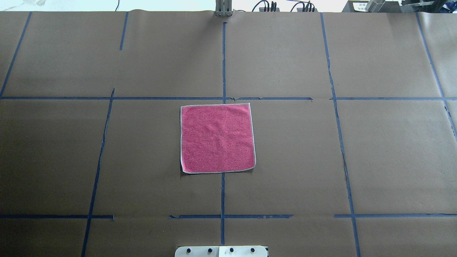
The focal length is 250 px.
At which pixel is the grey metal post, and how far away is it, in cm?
(224, 8), 99.1 cm
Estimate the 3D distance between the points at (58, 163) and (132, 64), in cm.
42.2
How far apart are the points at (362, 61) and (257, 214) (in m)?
0.698
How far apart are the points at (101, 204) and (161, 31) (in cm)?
67.1
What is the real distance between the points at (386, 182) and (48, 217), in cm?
104.8
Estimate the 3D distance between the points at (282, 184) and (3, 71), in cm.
109.2
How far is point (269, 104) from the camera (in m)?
0.892
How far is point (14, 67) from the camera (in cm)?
93.0
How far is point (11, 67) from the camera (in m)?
0.931
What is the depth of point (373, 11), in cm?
105.2
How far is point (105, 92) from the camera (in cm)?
89.8
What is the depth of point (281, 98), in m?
0.899
